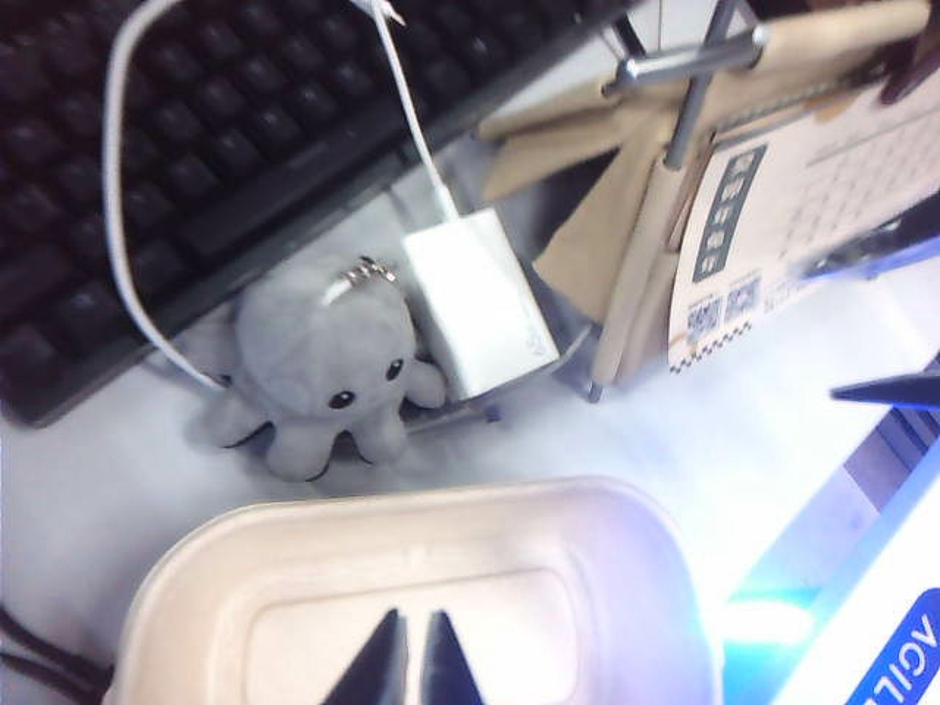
> How much should the hand move in the plane normal to the approach direction to point right at the keyboard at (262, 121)? A rough figure will do. Write numbers in words.
Left three inches; up one inch.
> Along the approach axis only, how far from the fingertips to the keyboard? A rough figure will do. Write numbers in words.
Eight inches.
